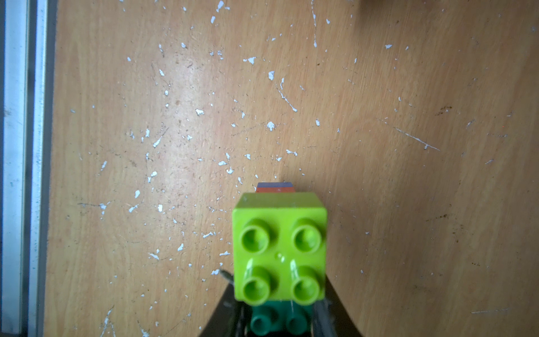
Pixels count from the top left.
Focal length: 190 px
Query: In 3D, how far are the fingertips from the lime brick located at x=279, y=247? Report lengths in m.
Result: 0.042
